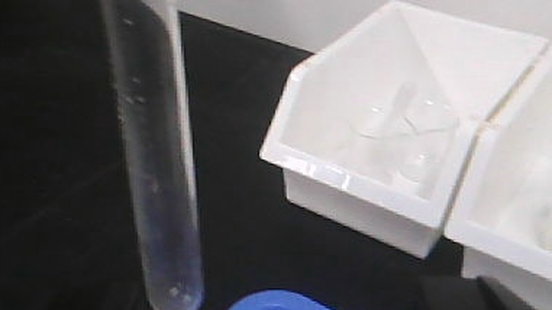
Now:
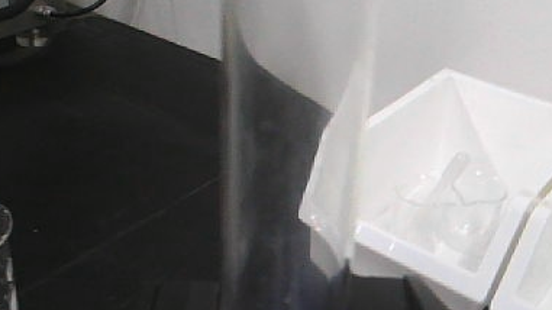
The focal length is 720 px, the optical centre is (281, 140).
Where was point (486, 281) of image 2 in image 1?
[439, 207]
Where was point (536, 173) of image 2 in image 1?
[488, 99]
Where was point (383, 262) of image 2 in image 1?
[341, 197]
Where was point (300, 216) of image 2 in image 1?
moved
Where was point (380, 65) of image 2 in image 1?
[329, 2]
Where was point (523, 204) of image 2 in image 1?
[472, 129]
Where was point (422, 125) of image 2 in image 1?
[373, 58]
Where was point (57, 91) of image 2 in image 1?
[0, 49]
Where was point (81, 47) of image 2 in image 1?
[22, 1]
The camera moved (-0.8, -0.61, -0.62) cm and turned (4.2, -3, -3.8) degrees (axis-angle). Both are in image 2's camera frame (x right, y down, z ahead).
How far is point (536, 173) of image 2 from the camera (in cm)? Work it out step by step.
Match in image 1: (488, 99)
Lens distortion: small
With the camera's turn undone = (488, 99) rotated by (-4.2, 3, 3.8) degrees = (530, 167)
Shift in x = 530 - 536 = -6 px, too small to triangulate
Depth by eye ~ 68.8 cm
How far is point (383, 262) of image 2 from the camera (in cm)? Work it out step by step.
Match in image 1: (341, 197)
Lens distortion: small
With the camera's turn undone = (341, 197) rotated by (-4.2, 3, 3.8) degrees = (374, 256)
Shift in x = 374 - 383 = -9 px, too small to triangulate
Depth by eye ~ 55.7 cm
